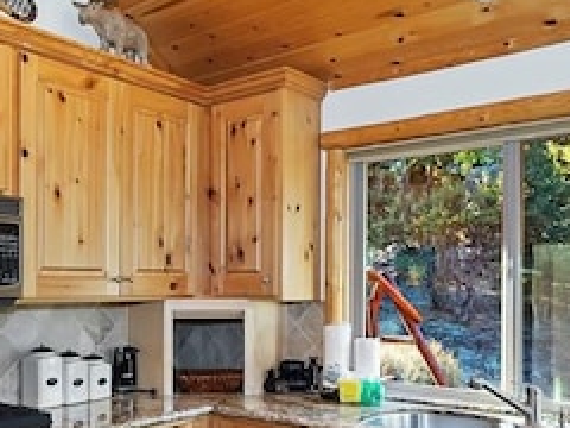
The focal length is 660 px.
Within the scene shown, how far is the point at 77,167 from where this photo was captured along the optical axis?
2.75 metres

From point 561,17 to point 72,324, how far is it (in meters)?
2.51

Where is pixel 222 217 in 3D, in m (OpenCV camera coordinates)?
(-0.34, 0.03, 3.38)

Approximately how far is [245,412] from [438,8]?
191 cm

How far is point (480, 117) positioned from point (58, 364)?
219 cm

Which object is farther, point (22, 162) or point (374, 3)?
point (374, 3)

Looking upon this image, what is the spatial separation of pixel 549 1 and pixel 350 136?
40.5 inches

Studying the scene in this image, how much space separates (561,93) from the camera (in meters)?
2.96

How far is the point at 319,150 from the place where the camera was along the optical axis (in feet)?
11.7

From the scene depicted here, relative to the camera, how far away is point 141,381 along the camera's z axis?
3.23 meters

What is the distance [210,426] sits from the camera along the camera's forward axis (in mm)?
2960

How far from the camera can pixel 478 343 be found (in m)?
3.21

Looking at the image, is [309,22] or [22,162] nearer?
[22,162]

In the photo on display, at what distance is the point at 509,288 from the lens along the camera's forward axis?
10.3 feet

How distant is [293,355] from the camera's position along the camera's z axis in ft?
11.7

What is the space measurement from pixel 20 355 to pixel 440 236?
2103mm

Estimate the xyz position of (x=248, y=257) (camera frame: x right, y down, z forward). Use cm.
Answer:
(-21, 23, 329)

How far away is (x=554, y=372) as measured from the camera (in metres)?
3.01

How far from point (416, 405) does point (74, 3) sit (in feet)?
8.28

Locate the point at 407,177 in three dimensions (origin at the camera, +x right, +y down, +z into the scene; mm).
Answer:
(593, -168, 3537)
